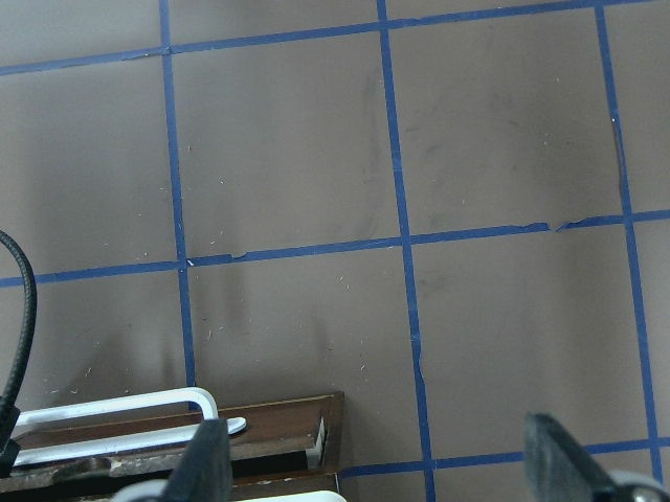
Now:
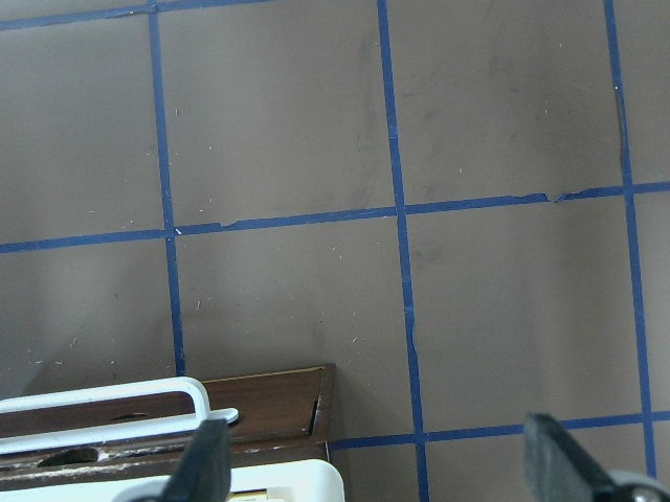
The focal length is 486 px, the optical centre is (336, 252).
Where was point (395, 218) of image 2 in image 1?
[400, 248]
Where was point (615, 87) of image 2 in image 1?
[612, 119]
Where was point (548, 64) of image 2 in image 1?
[546, 98]
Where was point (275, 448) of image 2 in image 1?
[286, 479]
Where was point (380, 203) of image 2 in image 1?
[386, 233]
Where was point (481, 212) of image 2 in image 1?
[484, 242]
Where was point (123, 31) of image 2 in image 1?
[138, 73]
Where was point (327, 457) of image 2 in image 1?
[336, 488]
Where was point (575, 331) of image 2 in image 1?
[579, 357]
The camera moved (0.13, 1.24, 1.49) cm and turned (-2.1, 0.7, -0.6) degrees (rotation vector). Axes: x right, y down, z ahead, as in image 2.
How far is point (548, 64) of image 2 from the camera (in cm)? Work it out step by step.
Same point in image 1: (546, 98)
Lens distortion: small
With the camera's turn undone = (546, 98) rotated by (2.1, -0.7, 0.6) degrees = (543, 81)
Parallax in y = 81 - 64 = 17 px
Pixels from centre = 81 - 252 = -171 px
Depth = (focal length · move down - pixels from centre · move ahead) / parallax = (486 · 1.24 - (-171) · 1.49) / 17 = (602.64 - (-254.79)) / 17 = 857.43 / 17 = 50.4 cm
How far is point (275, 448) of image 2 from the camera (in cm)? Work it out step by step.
Same point in image 1: (286, 479)
Lens distortion: small
With the camera's turn undone = (286, 479) rotated by (2.1, -0.7, 0.6) degrees = (279, 457)
Parallax in y = 457 - 448 = 9 px, too small to triangulate
Depth by eye ≈ 30.0 cm
